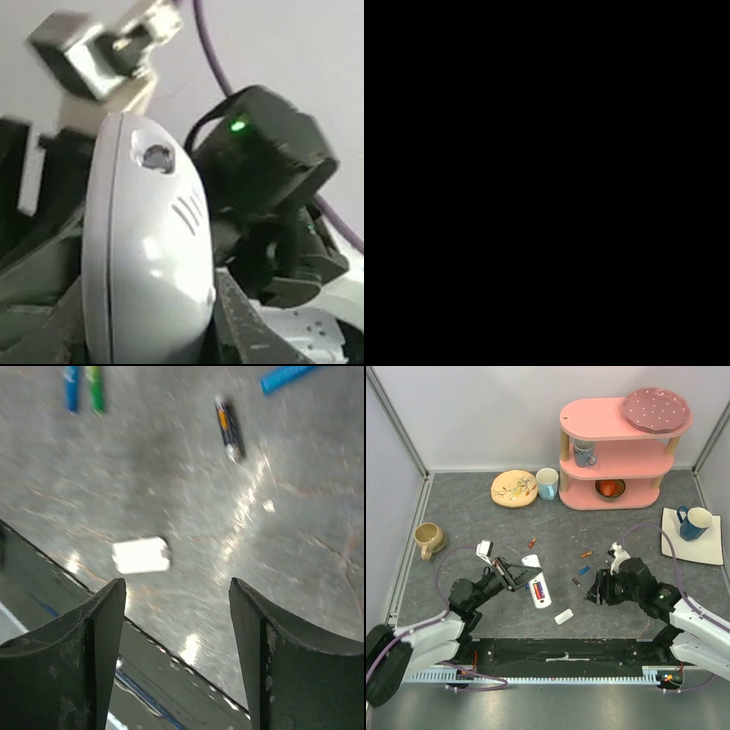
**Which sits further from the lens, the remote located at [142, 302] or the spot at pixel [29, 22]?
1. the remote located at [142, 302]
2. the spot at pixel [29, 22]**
2

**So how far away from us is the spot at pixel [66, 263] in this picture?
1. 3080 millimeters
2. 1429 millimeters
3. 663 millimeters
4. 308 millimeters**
4

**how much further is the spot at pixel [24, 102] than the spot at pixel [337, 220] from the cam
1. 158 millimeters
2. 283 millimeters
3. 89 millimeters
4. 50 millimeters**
2

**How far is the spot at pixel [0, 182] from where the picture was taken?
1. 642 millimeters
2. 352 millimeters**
2

